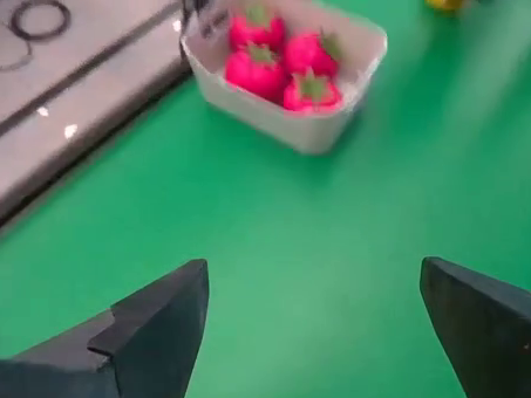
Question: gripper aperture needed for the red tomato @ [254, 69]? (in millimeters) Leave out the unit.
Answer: 69

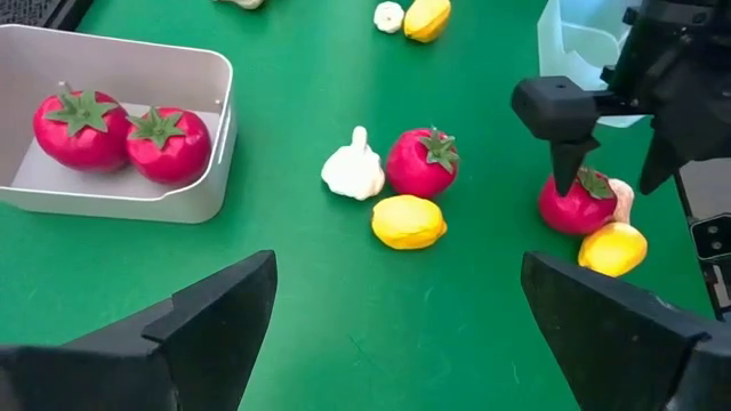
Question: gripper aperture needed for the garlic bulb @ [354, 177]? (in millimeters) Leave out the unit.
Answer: 56

